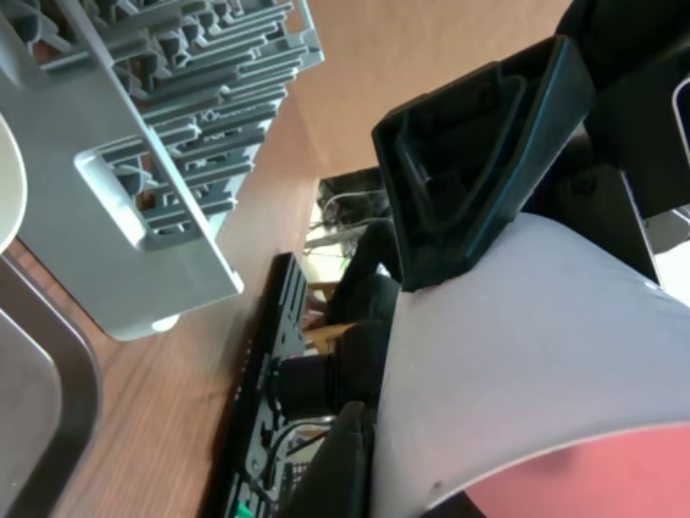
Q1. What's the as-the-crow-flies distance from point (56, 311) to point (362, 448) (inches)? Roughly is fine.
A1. I'd say 10 inches.

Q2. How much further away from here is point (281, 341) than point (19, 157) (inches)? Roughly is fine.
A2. Looks like 14 inches.

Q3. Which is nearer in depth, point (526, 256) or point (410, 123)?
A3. Should be point (526, 256).

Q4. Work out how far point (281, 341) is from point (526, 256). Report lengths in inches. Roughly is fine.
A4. It's about 18 inches.

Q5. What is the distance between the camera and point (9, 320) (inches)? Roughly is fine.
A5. It's 10 inches away.

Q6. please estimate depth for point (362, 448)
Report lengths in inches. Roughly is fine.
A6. Looks like 3 inches.

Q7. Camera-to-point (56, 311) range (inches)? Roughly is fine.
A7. Maybe 10 inches.

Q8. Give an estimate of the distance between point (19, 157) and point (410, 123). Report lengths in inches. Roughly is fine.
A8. Estimated: 6 inches.

